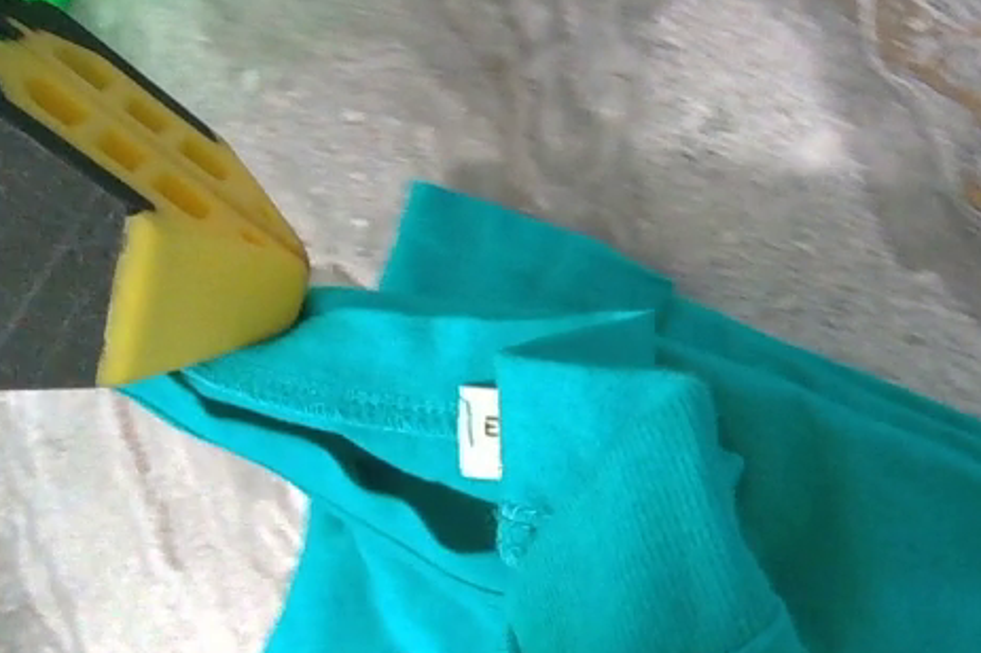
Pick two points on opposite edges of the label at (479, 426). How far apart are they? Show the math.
Real span ≈ 1.6 cm
Edges: (479, 386), (479, 478)
Span in pixels = 478 − 386 = 92 px
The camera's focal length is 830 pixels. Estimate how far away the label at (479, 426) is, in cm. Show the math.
Distance = focal length × real span / span in pixels = 830 × 1.6 / 92 = 14.4 cm
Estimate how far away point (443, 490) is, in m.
0.17
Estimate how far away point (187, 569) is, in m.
0.33
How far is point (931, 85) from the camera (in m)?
0.17
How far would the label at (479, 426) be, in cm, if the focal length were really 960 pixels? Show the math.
Distance = focal length × real span / span in pixels = 960 × 1.6 / 92 = 16.7 cm
